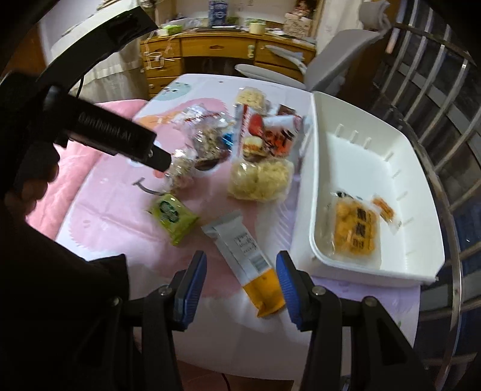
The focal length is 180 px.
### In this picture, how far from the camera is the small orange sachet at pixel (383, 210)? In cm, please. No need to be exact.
About 25 cm.

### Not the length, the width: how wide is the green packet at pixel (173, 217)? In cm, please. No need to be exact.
4 cm, roughly.

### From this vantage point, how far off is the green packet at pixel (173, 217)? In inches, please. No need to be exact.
9 in or so.

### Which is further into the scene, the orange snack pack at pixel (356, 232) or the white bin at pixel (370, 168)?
That's the white bin.

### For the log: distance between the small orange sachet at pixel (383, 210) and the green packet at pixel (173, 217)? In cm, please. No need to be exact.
I get 33 cm.

